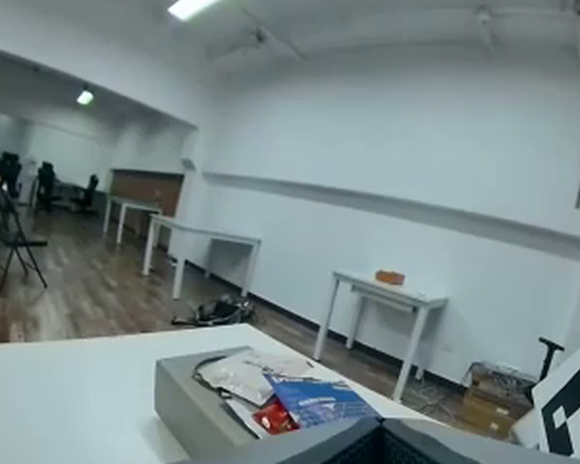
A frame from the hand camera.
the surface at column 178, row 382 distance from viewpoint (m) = 0.24
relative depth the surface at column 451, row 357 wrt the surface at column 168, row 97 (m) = -2.16
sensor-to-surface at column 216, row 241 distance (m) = 4.10
